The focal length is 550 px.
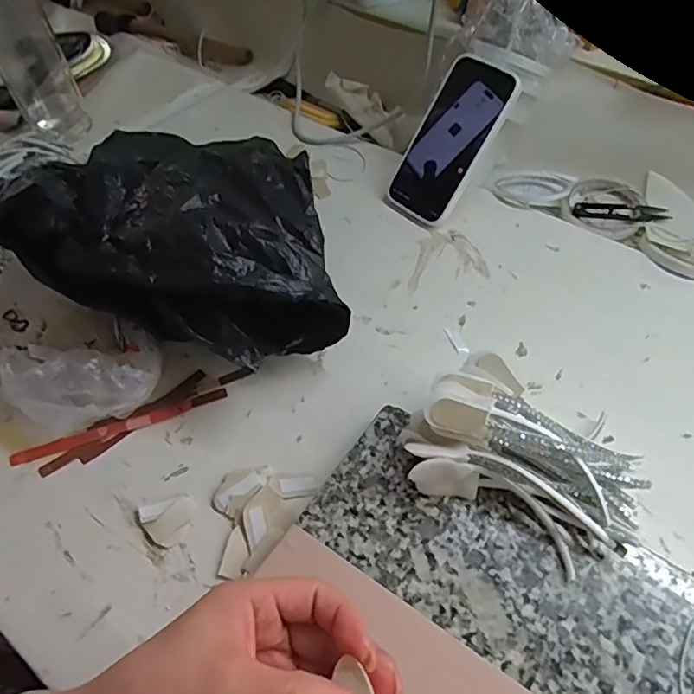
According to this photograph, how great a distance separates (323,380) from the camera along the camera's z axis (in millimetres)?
493

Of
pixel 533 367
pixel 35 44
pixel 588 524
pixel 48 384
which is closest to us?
pixel 588 524

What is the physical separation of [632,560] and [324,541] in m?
0.206

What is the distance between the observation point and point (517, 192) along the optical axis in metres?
0.661

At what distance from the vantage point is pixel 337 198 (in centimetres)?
64.5

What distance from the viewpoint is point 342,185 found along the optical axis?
65.8cm

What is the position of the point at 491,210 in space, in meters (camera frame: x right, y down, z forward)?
(0.163, -0.154, 0.627)

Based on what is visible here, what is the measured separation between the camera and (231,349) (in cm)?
45.0

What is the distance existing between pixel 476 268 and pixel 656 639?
0.354m

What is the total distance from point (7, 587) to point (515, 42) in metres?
0.654

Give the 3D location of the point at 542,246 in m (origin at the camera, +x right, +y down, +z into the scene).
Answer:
(0.209, -0.107, 0.590)

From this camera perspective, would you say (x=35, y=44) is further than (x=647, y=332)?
Yes

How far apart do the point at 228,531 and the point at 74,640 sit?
0.117 metres

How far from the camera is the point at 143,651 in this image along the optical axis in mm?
247

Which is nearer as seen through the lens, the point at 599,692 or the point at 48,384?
the point at 599,692

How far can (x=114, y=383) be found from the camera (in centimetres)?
44.1

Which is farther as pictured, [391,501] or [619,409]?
[619,409]

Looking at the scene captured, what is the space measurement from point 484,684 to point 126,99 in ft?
2.742

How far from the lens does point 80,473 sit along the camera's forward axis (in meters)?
0.447

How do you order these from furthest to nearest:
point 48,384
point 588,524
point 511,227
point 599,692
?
point 511,227 → point 48,384 → point 588,524 → point 599,692

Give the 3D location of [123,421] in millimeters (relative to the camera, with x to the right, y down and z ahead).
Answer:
(-187, 63, 465)

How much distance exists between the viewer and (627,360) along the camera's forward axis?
0.499 meters

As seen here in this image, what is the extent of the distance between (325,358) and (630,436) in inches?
10.39
